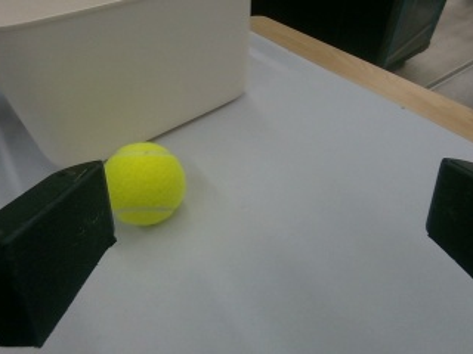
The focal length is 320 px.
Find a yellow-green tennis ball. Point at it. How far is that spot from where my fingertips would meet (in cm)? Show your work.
Where the fingertips would meet: pixel (271, 195), depth ≈ 11.2 cm
Yellow-green tennis ball: pixel (145, 177), depth ≈ 23.6 cm
Ahead = object depth − fingertip depth = 23.6 − 11.2 = 12.4 cm
Right of the fingertips ≈ -8.3 cm
Down from the fingertips ≈ -0.6 cm
Straight-line distance = √(ahead² + right² + down²) = √(12.4² + (-8.3)² + (-0.6)²) = 14.9 cm
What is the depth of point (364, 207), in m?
0.29
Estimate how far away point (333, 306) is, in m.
0.23
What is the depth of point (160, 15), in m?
0.27
